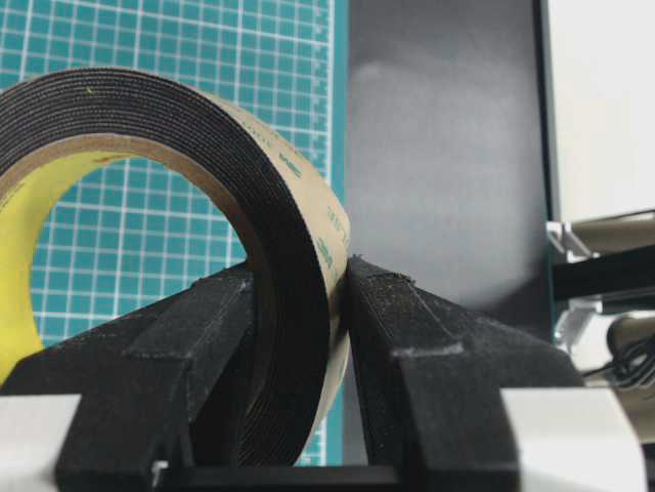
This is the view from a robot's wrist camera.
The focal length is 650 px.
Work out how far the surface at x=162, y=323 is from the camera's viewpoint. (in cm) about 10.8 cm
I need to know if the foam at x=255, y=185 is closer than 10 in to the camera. yes
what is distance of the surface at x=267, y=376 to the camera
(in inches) about 5.3 in
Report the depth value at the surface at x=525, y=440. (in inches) about 2.8 in
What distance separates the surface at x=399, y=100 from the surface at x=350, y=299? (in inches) about 9.7 in
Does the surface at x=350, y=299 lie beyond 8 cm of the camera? yes
